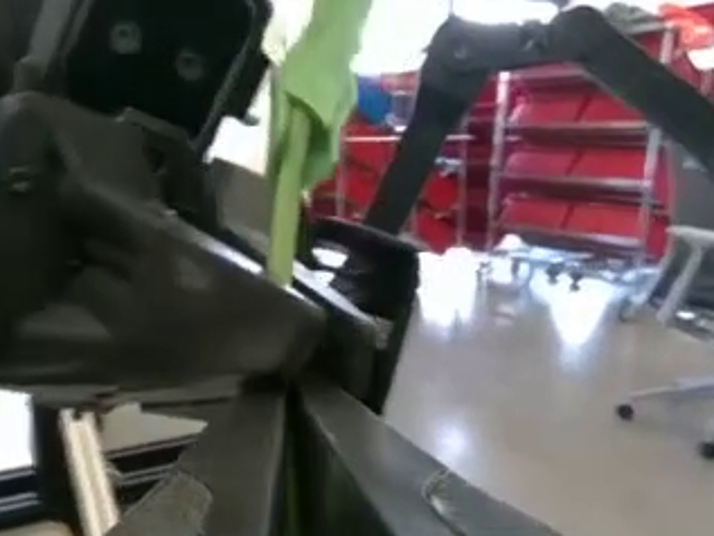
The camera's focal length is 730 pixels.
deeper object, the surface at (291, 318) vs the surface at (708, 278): the surface at (708, 278)
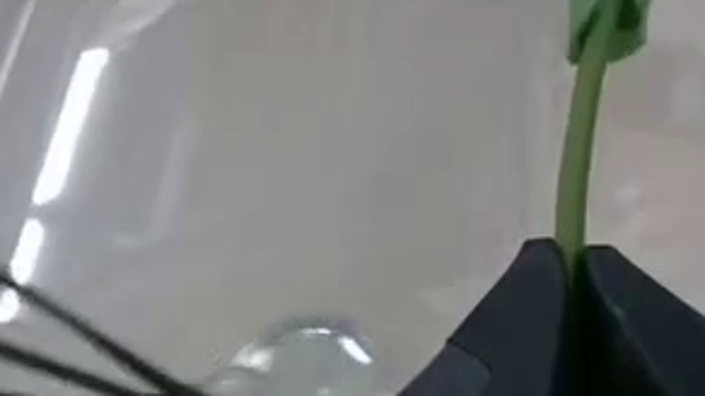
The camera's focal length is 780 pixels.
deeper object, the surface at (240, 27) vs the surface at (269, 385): the surface at (240, 27)
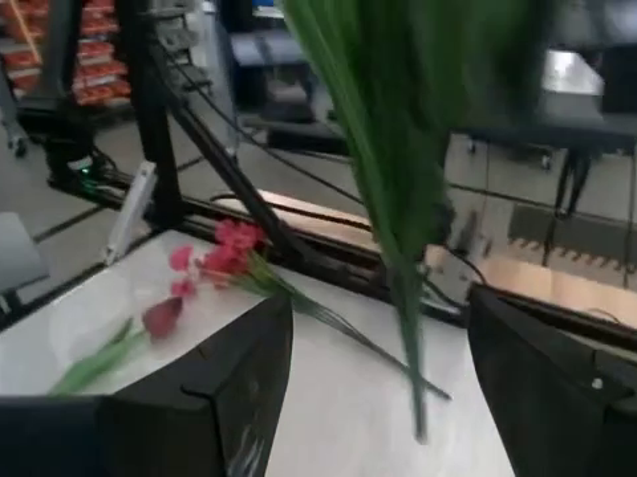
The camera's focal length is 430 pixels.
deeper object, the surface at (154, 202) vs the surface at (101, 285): the surface at (154, 202)
